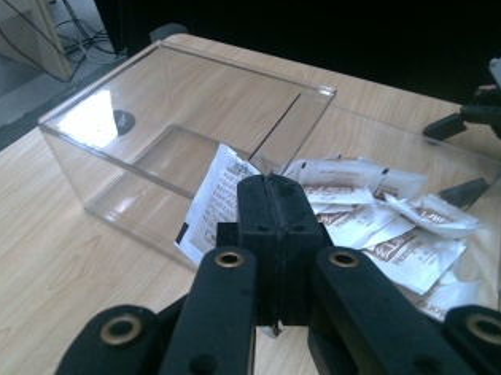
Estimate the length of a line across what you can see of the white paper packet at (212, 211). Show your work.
Actual span ≈ 4.5 cm
Edge pixels: (190, 258), (239, 158)
Span in pixels = √((239 − 190)² + (258 − 158)²) = 111 px
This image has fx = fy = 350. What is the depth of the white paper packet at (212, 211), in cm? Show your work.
Distance = focal length × actual span ÷ span in pixels = 350 × 4.5 ÷ 111 = 14.2 cm
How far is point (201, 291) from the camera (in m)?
0.062
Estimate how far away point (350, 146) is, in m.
0.301
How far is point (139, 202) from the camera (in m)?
0.259
